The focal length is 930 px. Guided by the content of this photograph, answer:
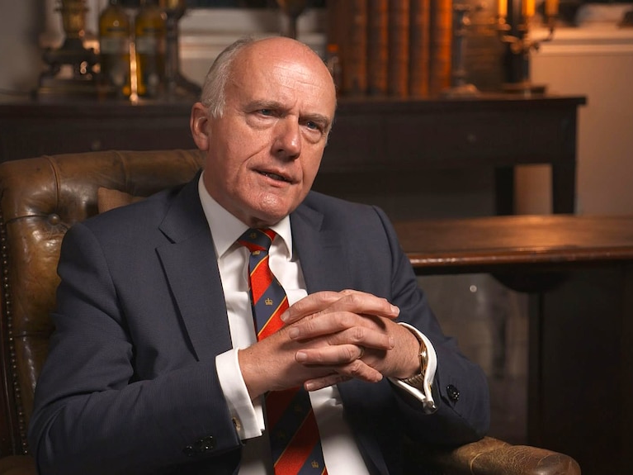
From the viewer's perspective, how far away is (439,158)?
13.7 feet

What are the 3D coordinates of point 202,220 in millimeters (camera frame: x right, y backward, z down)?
(-216, -1762, -31)

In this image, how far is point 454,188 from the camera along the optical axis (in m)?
5.19

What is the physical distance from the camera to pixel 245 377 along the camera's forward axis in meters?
1.50

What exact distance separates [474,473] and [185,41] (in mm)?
3423

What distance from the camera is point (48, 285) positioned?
5.92 ft

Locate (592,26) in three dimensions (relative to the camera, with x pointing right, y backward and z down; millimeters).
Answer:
(1512, -5095, -1155)

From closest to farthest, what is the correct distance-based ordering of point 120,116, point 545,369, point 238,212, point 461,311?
point 238,212 → point 545,369 → point 120,116 → point 461,311

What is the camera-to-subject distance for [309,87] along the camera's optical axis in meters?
1.70

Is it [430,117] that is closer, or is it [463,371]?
[463,371]

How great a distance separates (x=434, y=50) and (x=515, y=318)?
1.38 metres

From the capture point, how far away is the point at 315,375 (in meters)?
1.54

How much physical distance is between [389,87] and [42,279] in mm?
2950

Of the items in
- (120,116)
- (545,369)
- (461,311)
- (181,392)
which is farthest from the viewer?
(461,311)

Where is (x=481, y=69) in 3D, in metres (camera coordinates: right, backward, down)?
(0.88, -4.98, -0.90)

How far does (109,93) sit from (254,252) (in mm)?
2657

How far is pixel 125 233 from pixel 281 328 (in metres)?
0.38

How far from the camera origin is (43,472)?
1.54 meters

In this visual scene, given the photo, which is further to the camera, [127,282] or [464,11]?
[464,11]

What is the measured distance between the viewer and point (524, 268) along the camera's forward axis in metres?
2.33

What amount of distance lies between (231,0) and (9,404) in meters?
3.37

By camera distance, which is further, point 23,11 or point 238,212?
point 23,11

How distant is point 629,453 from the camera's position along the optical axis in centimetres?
242
